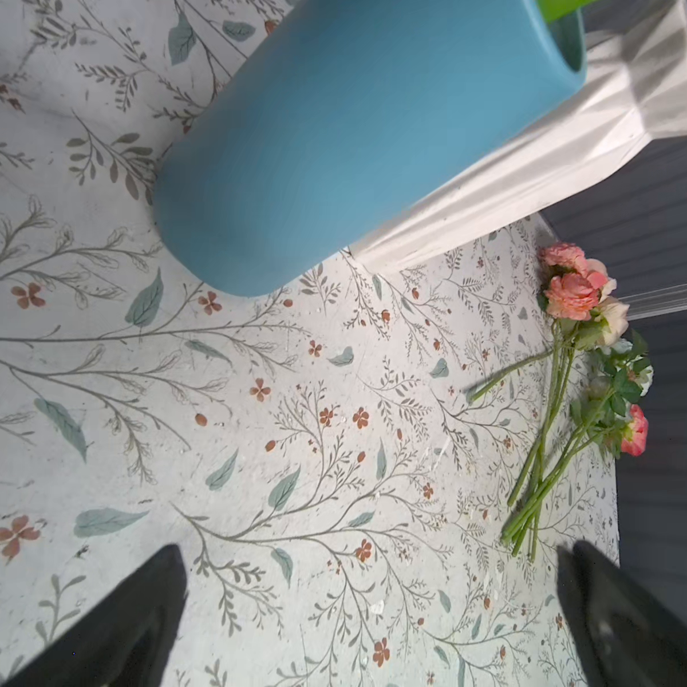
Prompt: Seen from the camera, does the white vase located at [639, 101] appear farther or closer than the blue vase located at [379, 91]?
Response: Farther.

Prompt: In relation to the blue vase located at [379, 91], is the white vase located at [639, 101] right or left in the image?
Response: Right.

